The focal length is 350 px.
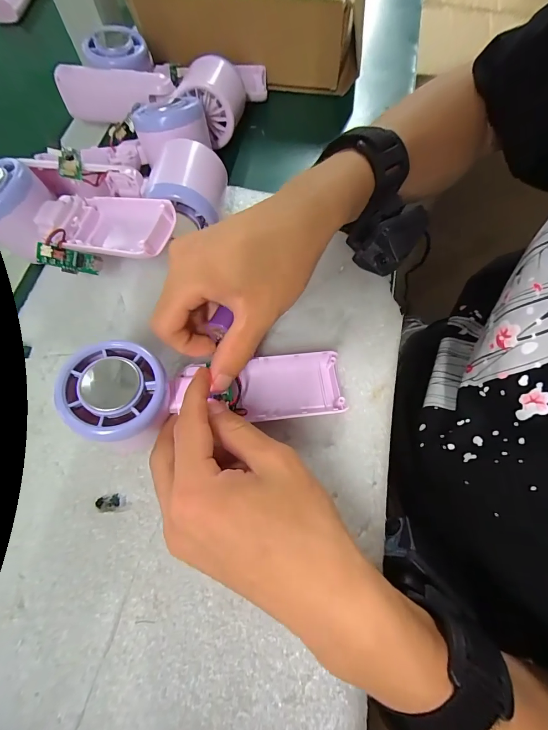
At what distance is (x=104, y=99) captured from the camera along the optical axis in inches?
12.46

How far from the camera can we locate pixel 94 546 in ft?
0.665

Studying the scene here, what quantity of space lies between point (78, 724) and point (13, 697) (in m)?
0.037

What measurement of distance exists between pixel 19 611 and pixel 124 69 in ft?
1.343

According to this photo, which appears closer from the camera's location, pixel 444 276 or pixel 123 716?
pixel 123 716

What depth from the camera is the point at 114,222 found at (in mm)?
245

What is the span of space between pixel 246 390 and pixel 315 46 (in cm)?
35.5

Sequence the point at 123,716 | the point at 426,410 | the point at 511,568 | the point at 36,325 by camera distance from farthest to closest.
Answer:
the point at 426,410 → the point at 36,325 → the point at 511,568 → the point at 123,716

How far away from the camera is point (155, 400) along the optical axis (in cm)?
18.9

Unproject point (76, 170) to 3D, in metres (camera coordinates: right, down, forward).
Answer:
(-0.141, -0.140, 0.247)

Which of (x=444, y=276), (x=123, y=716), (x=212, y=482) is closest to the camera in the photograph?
(x=212, y=482)

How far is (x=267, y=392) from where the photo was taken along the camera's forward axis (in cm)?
23.3

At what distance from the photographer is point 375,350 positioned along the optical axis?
246 mm

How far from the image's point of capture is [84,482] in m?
0.217

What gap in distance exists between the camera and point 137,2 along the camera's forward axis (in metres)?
0.319

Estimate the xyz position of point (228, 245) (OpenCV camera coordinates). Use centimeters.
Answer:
(-2.4, -6.4, 18.5)

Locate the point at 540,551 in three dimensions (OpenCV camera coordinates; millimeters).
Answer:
(153, 107, 198)

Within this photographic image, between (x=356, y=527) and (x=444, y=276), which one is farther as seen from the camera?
(x=444, y=276)

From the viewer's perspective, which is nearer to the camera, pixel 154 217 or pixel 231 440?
pixel 231 440

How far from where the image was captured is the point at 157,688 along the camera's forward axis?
0.178 m

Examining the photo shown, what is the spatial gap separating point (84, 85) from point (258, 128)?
0.524ft

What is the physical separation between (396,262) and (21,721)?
1.082ft
